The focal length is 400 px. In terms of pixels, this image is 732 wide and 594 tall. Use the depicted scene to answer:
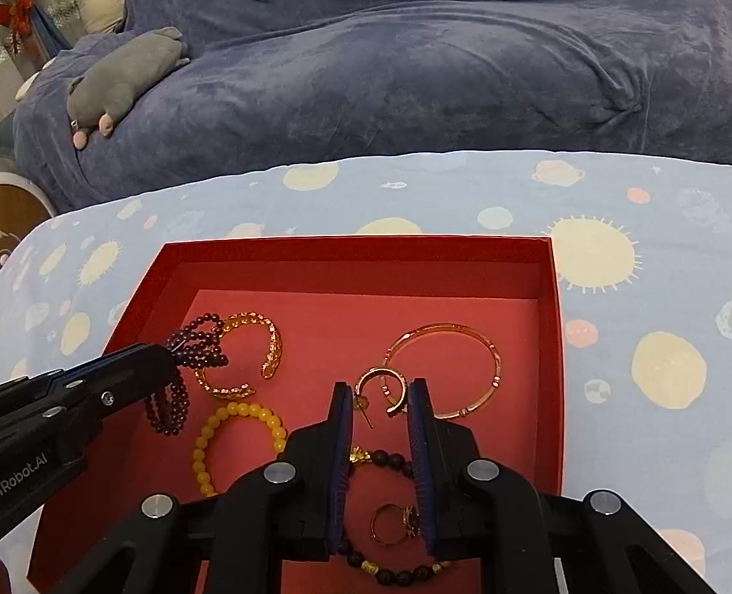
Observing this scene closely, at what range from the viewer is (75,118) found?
32.82 inches

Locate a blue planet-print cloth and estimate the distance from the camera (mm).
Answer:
(703, 283), 187 mm

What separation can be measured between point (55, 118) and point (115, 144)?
301 mm

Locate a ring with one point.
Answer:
(393, 522)

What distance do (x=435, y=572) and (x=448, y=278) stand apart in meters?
0.148

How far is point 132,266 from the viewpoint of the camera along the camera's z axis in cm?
33.6

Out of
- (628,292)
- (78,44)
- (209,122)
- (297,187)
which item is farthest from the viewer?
(78,44)

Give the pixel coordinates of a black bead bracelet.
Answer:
(398, 568)

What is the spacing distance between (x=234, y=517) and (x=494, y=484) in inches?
1.94

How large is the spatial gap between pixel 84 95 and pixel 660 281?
1254mm

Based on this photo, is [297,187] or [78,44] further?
[78,44]

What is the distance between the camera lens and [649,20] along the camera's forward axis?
553 millimetres

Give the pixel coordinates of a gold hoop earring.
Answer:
(379, 383)

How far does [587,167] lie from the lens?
273 mm

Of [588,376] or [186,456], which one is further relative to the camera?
[186,456]

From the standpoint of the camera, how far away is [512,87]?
0.601 meters

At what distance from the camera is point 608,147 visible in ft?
2.054

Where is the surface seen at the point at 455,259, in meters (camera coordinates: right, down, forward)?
(0.046, -0.019, 0.202)

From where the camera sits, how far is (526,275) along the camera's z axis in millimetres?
198

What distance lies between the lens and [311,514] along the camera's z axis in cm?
6.9

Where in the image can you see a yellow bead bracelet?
[236, 438]

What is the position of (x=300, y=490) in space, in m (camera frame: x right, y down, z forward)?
(-0.014, 0.040, 0.075)
